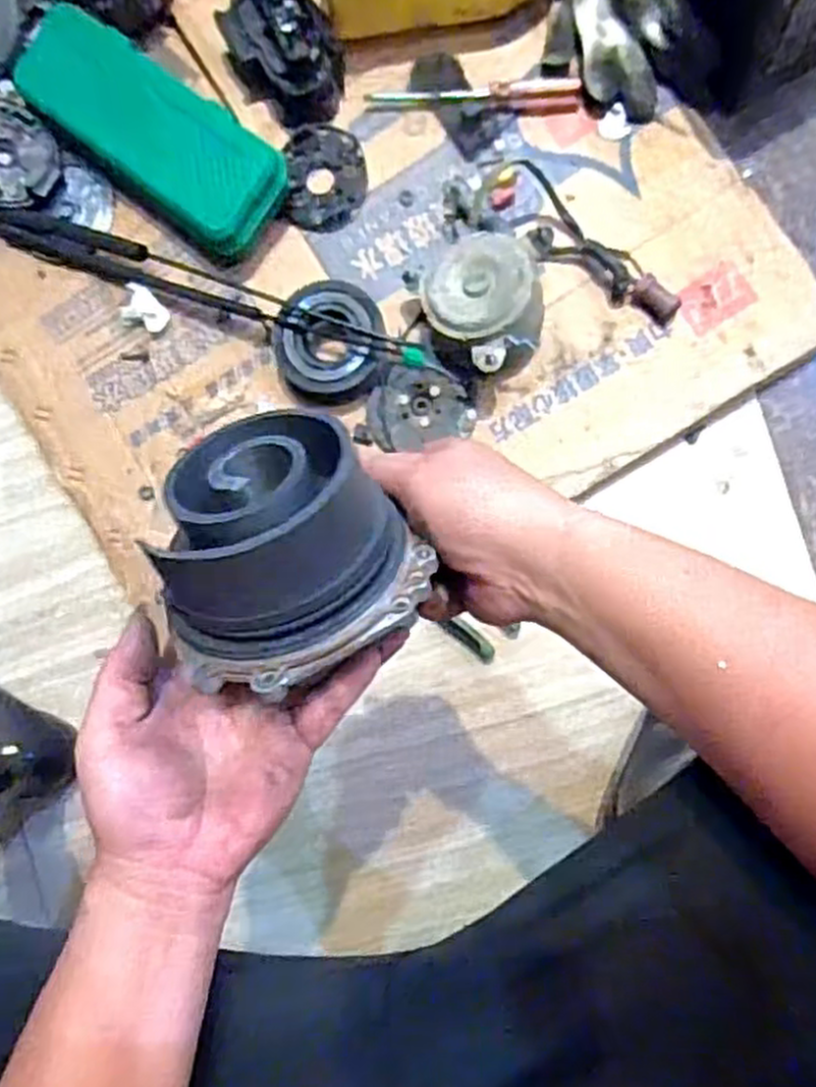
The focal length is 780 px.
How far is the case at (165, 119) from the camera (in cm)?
72.9
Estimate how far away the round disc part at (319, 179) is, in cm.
74.7
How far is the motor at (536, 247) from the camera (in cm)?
69.4
